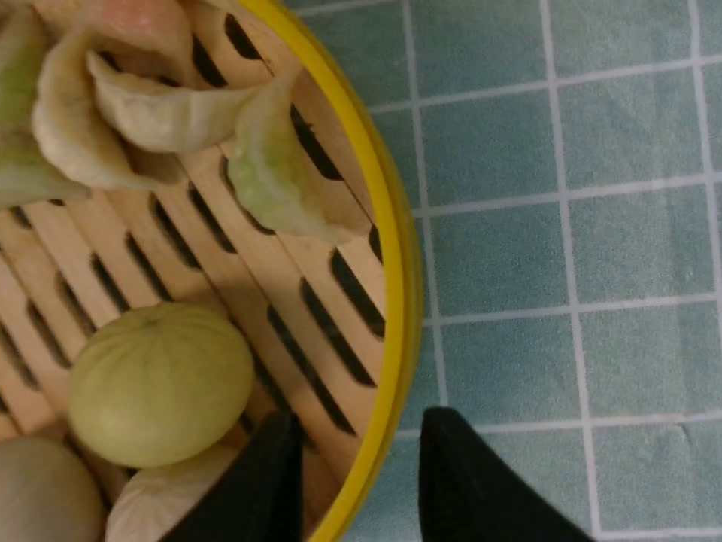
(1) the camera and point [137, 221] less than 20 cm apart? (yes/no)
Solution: no
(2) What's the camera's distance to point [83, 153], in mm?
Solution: Around 223 mm.
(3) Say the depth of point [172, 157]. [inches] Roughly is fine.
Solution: About 10 in from the camera.
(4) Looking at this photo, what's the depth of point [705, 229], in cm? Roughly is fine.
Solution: About 24 cm from the camera.
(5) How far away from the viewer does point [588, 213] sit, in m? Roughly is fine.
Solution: Maybe 0.25 m.
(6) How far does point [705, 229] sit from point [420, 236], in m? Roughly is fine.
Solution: It comes to 0.10 m.
